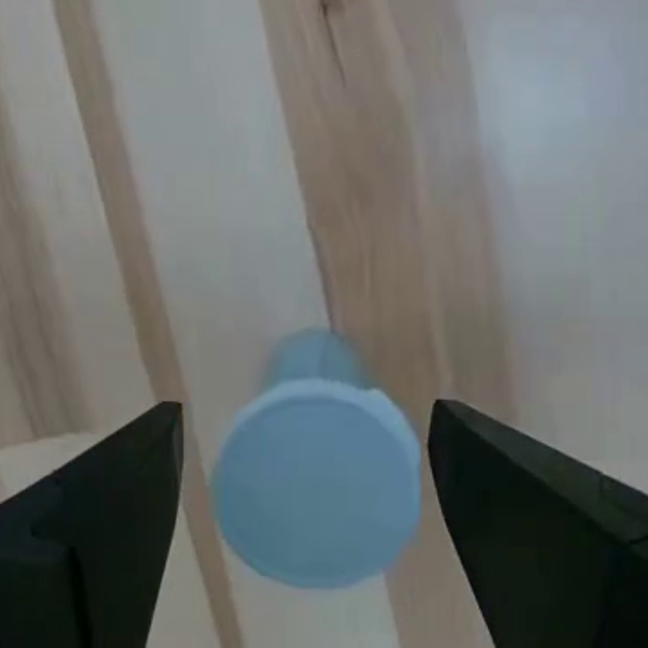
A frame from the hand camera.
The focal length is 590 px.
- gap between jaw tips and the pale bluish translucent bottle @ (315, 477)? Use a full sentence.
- Measured from the fingertips, the pale bluish translucent bottle @ (315, 477) is 3.8 cm away.
